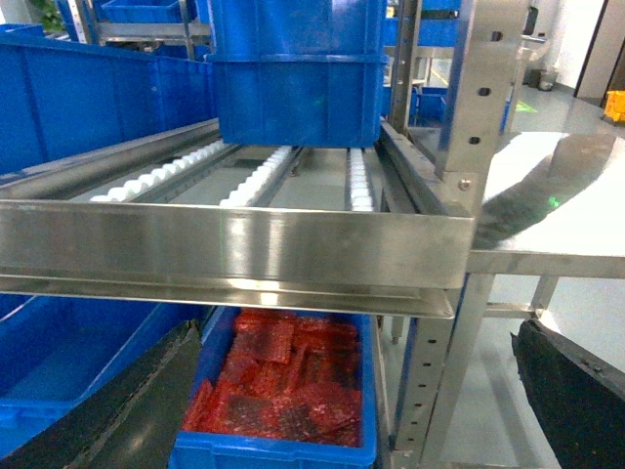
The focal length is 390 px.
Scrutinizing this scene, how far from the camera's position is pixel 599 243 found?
21.07 inches

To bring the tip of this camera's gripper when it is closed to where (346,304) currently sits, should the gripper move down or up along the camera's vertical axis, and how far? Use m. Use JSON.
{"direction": "down", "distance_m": 0.033}

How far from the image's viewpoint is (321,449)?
55.5cm

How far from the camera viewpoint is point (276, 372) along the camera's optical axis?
2.669ft

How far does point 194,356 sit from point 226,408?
655mm

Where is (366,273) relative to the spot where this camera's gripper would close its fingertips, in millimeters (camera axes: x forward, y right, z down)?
(239, 33, 3)

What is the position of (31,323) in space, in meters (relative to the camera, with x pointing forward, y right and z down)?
(0.909, -0.668, 0.189)

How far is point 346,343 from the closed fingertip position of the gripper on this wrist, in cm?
82.7

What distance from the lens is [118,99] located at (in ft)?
2.223

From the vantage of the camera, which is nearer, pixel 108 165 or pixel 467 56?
pixel 467 56

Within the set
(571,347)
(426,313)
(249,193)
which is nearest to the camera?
(571,347)

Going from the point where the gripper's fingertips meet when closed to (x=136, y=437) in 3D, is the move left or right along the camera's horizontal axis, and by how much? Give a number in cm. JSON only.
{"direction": "left", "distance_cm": 4.2}

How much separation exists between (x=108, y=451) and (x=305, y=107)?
0.755 m

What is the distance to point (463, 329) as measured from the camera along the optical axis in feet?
1.992

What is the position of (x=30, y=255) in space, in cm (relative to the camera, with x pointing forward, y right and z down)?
(36.2, -26.7, 1.2)

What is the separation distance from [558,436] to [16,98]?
1.998ft

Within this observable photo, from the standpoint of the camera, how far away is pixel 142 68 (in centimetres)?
74.2

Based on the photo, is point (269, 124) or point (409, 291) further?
point (269, 124)

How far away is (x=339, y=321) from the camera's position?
0.954 m

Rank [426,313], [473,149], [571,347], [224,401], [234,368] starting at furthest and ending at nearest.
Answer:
[234,368] → [224,401] → [473,149] → [426,313] → [571,347]

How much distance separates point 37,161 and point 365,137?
0.535 m

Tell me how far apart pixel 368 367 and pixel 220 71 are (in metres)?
0.622

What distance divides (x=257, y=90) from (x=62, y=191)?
0.409m

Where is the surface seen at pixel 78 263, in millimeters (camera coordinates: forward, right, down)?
(363, -223, 19)

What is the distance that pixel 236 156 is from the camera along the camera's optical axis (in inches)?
34.13

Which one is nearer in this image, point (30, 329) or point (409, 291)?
point (409, 291)

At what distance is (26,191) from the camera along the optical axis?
42.1 cm
